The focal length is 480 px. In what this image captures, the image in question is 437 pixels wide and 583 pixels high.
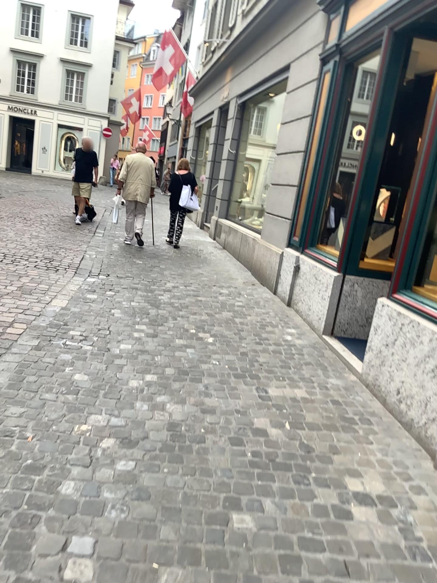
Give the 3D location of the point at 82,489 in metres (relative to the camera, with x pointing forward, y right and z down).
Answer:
(2.03, -0.57, 0.86)

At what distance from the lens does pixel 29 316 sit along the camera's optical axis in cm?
397

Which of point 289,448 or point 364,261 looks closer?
point 289,448

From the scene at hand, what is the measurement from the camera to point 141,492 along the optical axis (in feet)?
6.80

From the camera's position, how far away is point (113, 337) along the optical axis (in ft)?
12.7

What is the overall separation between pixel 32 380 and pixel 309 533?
1.81 meters

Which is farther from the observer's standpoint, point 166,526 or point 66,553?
point 166,526

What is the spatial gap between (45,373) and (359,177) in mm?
3101

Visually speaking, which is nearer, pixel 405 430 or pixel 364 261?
pixel 405 430

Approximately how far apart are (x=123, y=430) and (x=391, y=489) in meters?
1.37

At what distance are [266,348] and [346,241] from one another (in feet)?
4.31

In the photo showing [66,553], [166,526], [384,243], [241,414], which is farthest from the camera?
[384,243]

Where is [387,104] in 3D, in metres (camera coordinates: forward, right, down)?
(4.00, 1.40, -1.49)

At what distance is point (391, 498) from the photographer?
2.28 meters

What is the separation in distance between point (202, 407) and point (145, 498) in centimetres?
91

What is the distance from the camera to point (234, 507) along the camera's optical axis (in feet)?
6.77

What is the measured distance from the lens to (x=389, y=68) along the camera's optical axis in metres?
3.97

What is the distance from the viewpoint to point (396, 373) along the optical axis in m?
3.15

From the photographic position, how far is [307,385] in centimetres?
345

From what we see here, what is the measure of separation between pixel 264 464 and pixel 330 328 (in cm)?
232

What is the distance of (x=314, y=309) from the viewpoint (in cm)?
500

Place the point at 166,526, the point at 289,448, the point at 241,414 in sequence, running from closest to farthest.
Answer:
the point at 166,526 < the point at 289,448 < the point at 241,414

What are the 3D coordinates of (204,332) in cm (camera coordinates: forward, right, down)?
(428, -11, 42)
